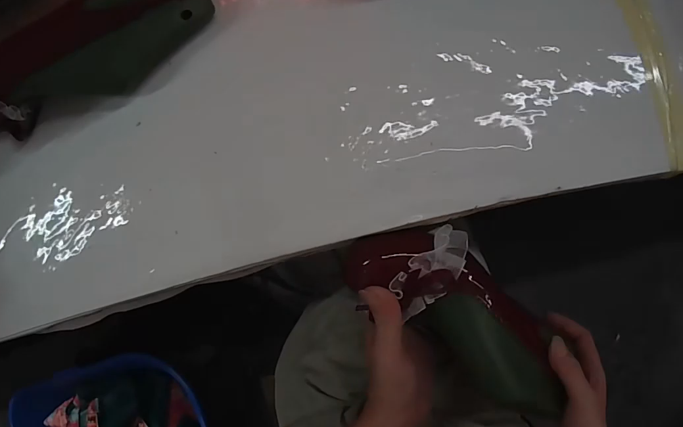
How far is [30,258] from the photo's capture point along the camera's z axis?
290 millimetres

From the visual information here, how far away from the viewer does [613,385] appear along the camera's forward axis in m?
0.934

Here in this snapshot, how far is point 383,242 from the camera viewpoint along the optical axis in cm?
29.1

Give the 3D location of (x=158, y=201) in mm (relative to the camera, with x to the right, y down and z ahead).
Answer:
(-135, -13, 280)

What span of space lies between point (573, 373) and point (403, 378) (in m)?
0.147

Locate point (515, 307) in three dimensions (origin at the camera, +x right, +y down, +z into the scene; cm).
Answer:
(15.3, 7.8, 32.5)

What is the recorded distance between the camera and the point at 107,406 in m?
0.615

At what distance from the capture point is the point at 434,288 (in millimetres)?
280

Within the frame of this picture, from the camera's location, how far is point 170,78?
276 millimetres

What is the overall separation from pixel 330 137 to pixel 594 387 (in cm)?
29.8

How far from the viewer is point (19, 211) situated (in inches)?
11.47

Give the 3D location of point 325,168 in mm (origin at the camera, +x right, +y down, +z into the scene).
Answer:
(-10, -30, 271)

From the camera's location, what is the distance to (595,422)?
0.852ft

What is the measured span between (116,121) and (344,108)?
0.179 m

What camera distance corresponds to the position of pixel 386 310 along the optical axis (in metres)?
0.280
